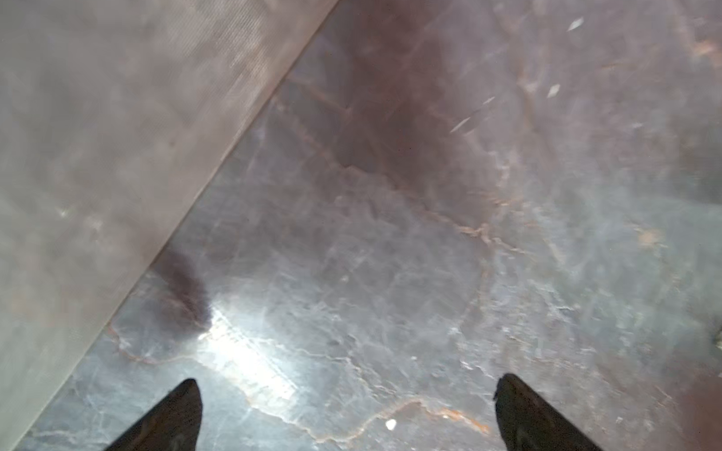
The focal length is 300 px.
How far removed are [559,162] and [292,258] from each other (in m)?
0.148

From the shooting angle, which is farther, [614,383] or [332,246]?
[614,383]

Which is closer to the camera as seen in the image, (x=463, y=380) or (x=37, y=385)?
(x=37, y=385)

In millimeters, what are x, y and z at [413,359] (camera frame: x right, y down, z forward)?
(27, 66, 158)

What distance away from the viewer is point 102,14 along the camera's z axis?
0.260ft

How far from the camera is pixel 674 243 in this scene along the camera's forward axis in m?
0.232

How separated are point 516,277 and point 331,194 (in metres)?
0.120

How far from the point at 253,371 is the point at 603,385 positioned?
0.272m

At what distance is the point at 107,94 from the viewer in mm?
84

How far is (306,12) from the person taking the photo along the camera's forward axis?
0.325 ft

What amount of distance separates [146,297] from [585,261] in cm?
23.6

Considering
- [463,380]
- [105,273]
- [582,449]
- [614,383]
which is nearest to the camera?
[582,449]

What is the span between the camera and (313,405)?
14.1 cm

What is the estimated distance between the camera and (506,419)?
0.301ft

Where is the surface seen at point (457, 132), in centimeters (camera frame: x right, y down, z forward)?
(4.3, -3.9, 13.5)

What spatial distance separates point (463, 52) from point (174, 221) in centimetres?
12.8

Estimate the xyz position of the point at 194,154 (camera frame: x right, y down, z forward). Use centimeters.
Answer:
(-5.5, -2.2, 9.6)

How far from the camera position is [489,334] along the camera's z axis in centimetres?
17.7

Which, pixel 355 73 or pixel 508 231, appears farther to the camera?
pixel 508 231

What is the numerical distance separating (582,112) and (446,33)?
0.094m

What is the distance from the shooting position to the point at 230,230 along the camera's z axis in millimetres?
106

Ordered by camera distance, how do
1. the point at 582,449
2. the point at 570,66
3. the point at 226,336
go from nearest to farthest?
the point at 582,449 < the point at 226,336 < the point at 570,66

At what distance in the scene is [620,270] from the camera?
213 mm
